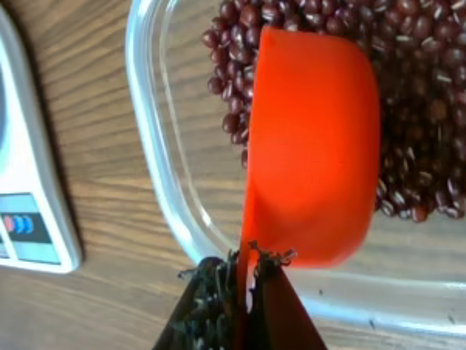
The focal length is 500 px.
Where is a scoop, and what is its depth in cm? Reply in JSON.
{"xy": [313, 155], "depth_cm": 11.6}
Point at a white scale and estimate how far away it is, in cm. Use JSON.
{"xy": [6, 203], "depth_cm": 36.0}
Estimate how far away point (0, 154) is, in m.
0.339
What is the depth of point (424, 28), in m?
0.153
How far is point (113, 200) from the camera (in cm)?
31.7
